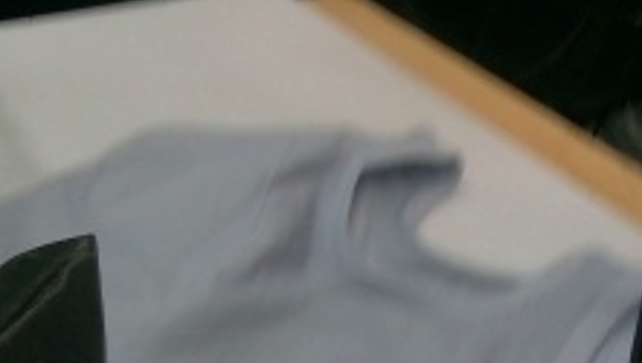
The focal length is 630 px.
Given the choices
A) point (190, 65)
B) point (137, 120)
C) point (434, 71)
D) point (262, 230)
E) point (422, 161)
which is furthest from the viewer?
point (434, 71)

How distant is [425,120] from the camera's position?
0.501m

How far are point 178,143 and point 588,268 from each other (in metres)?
0.266

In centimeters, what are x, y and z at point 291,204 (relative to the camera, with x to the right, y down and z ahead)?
(-1.7, 1.4, 36.1)

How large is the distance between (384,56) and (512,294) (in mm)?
339

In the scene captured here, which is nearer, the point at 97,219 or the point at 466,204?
the point at 97,219

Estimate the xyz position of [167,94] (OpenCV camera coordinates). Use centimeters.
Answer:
(-11.7, -6.6, 48.5)

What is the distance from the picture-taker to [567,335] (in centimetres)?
32.1

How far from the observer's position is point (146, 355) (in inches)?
11.03

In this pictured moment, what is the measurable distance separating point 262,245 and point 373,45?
35.4cm

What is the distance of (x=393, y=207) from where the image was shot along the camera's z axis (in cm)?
38.7

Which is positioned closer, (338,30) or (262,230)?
(262,230)

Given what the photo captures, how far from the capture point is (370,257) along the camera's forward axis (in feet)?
1.187

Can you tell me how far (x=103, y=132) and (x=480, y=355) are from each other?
0.289 metres

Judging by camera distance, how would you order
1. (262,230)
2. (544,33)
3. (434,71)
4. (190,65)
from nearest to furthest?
(262,230), (190,65), (434,71), (544,33)

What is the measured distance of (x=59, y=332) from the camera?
7.6 cm

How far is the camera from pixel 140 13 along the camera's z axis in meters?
0.594

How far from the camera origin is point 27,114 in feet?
1.442

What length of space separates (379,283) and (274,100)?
21.2 centimetres

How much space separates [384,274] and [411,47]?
0.360 m

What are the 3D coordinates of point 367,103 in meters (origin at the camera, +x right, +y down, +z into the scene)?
(0.037, -0.062, 0.512)

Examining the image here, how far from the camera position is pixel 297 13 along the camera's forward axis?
25.12 inches

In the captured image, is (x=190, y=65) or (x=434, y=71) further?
(x=434, y=71)
